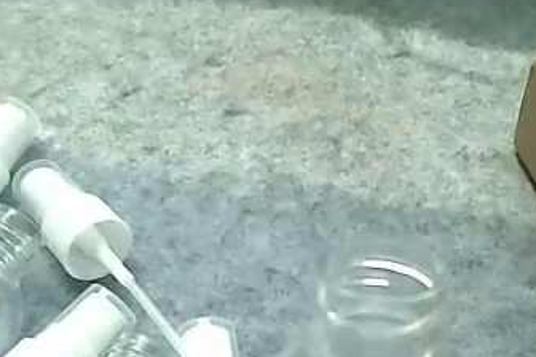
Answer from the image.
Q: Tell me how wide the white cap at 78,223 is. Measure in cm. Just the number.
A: 2.0
